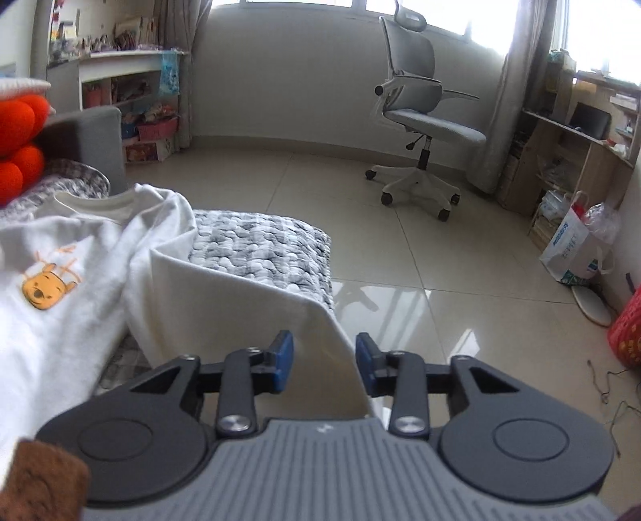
Find the distance between the grey checked blanket seen at <261, 249> and the camera.
~12.8 in
Report the depth value at the white T-shirt seen at <80, 281>.
~9.3 in
How far from the shirt seen at <248, 317> is the white T-shirt seen at <80, 281>?
~8.6 in
I need to know which is nearer the camera, point <467, 196> or the office chair seen at <421, 120>.
the office chair seen at <421, 120>
farther from camera: point <80, 253> or the shirt seen at <248, 317>?
point <80, 253>
Would you say point <216, 118> lies more than 100 in from where the camera is? Yes or no?
no
How far from the camera would you say point <197, 103> is?
~70.0 in
